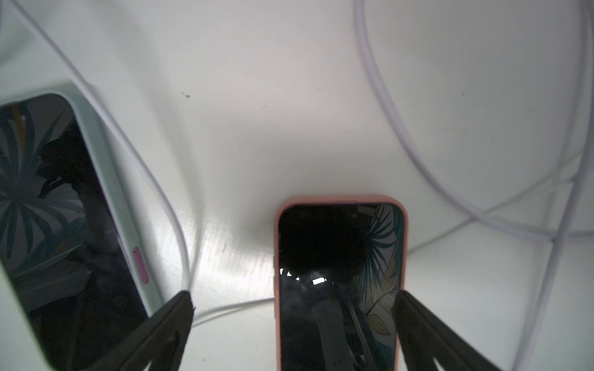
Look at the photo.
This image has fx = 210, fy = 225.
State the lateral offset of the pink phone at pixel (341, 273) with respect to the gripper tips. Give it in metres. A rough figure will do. right: 0.03 metres
